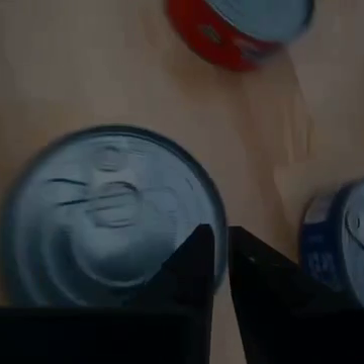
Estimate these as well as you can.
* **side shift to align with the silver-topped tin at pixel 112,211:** left by 1.6 inches
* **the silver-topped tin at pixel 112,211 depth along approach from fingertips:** 0.6 inches
